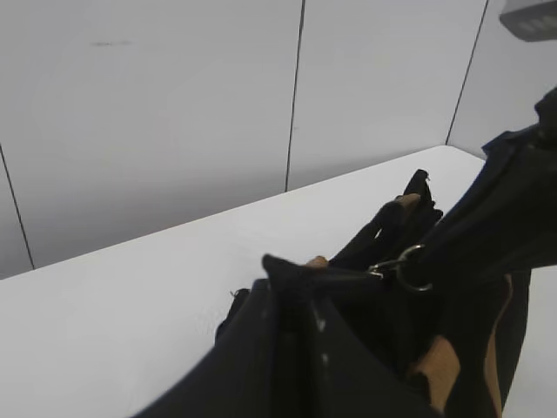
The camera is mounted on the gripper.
Give me the depth of point (278, 29). Roughly is fine.
Answer: 59 centimeters
Which is farther from the spot the photo was taken from, point (334, 173) or point (178, 400)?
Answer: point (334, 173)
How far into the scene is point (206, 394), counting from the camera? Roughly is fine.
Answer: 7 centimeters
Estimate how far from the lens point (524, 377) is. Roughly is fine.
Answer: 41 centimeters
What's the camera depth reading for point (451, 176)? Roughly is fine.
Answer: 77 centimeters
Estimate, in the real 3D scene, the distance from point (524, 377) to point (334, 173). Roughly is fine.
Answer: 45 centimeters
What's the distance to point (193, 66) from the camera position? Roughly is fine.
Answer: 55 centimeters
